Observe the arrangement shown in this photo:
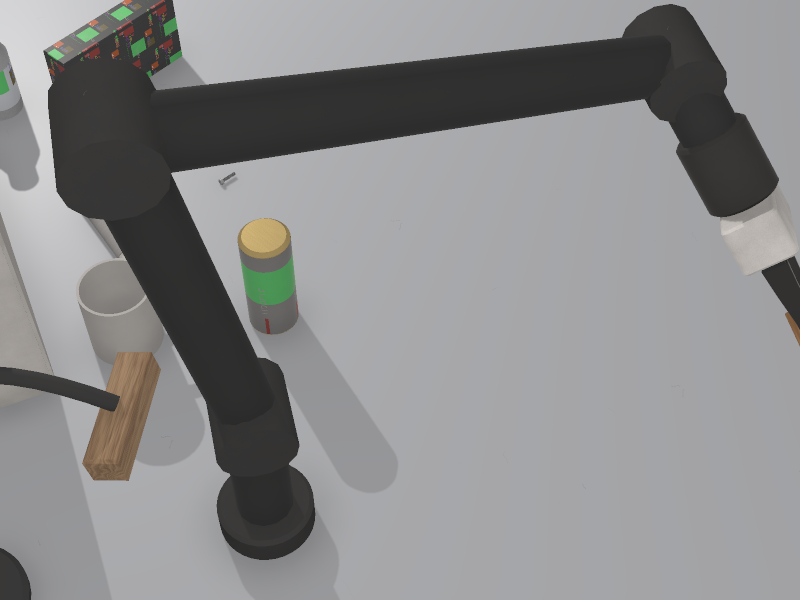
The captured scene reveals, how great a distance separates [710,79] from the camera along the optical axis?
106.9cm

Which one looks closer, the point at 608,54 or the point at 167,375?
the point at 608,54

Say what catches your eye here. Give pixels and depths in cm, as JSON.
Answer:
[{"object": "can", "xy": [268, 275], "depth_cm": 126.3}]

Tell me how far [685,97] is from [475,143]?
0.472m

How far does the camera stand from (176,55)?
1.613 m

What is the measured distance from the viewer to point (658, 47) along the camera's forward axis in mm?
1054

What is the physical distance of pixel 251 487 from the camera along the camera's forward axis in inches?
43.77

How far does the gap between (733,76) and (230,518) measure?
870 mm

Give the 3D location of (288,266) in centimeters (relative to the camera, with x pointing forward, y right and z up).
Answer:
(127.3, -11.3, 3.4)

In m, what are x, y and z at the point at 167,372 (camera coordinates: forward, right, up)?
(1.315, -0.242, -0.076)

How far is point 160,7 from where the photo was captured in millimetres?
1543

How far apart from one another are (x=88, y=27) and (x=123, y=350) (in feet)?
1.452

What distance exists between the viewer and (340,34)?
164.9 cm

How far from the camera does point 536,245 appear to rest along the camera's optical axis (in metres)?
1.424

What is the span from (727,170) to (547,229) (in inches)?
14.43

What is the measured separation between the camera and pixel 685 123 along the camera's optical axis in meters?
1.093

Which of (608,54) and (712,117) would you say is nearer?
(608,54)

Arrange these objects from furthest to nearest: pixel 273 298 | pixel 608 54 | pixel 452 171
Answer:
pixel 452 171, pixel 273 298, pixel 608 54
